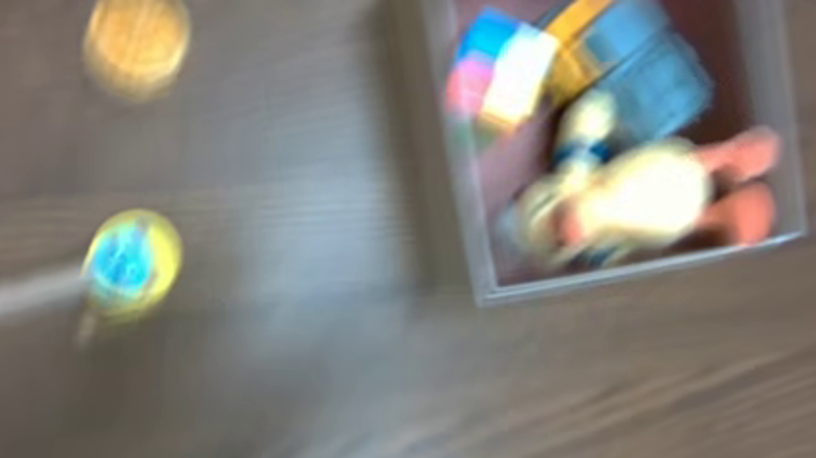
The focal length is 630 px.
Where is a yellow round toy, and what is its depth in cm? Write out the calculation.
Location: (135, 258)
Edges: (85, 264), (181, 264)
Size in pixels = 181 - 85 = 96 px
True size ≈ 5.0 cm
Depth = focal length × true size / size in pixels = 630 × 5.0 / 96 = 32.8 cm
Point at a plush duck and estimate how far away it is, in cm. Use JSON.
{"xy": [609, 208], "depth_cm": 35.7}
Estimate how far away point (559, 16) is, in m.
0.372
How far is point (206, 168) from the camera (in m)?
0.364
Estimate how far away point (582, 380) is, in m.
0.421
